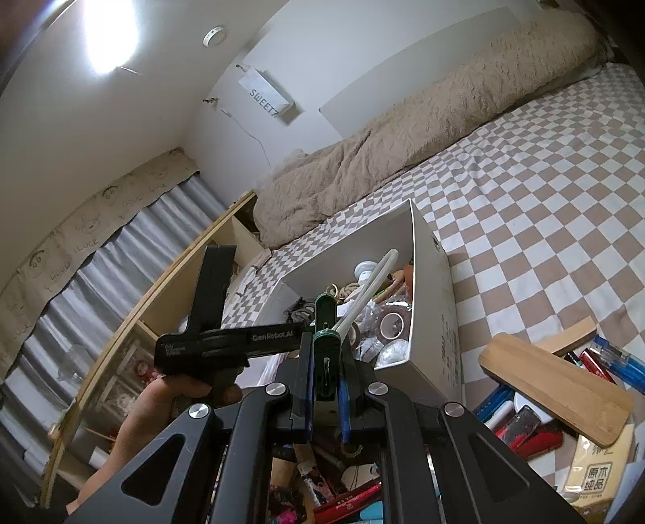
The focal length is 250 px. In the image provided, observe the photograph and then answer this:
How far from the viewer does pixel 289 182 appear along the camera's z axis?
3.395ft

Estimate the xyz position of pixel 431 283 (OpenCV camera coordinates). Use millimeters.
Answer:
(103, 6, 227)

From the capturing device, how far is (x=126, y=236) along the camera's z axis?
952 mm

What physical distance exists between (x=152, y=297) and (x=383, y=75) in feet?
4.244

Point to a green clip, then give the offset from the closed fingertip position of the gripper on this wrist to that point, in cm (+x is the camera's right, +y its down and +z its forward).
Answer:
(325, 355), offset (-0.1, -0.5, -3.3)

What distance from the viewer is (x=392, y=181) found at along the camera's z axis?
0.825 metres

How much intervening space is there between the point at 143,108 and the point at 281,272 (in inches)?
40.35

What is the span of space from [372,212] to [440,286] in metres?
0.503

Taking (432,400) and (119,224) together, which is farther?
(119,224)

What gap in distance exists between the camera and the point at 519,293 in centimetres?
22.1

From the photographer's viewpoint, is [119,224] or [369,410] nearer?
[369,410]

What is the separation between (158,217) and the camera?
1131 millimetres

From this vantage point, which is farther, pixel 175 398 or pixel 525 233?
pixel 525 233

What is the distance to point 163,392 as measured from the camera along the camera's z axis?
145mm

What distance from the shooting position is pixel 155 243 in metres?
1.076

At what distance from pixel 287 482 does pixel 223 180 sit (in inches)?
62.77

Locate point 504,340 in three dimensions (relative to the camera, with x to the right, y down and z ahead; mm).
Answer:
(170, 60, 186)

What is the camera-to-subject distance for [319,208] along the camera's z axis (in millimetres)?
992
